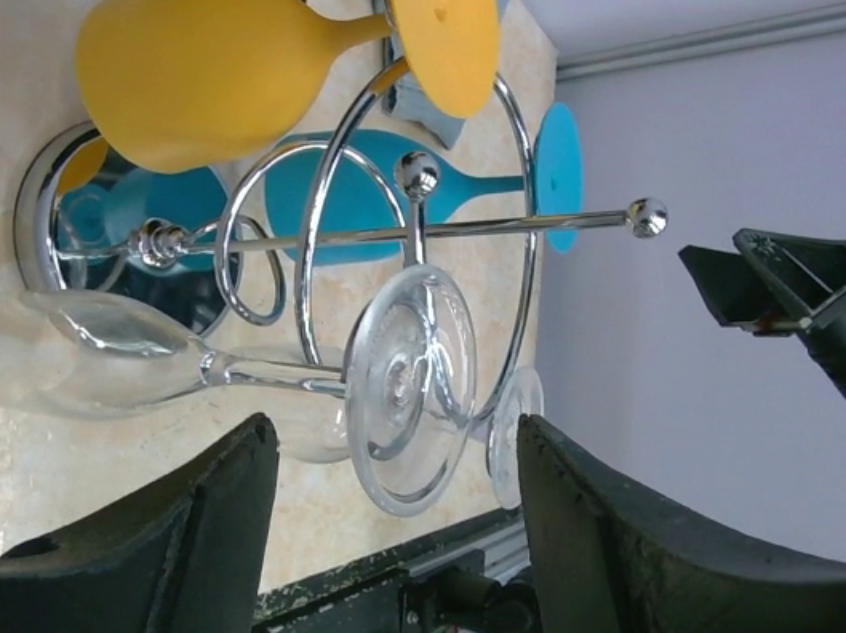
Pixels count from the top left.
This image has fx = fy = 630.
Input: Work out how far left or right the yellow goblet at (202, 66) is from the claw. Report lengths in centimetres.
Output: left 7.8 centimetres
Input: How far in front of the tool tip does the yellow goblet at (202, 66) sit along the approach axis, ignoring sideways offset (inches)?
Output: 6.3 inches
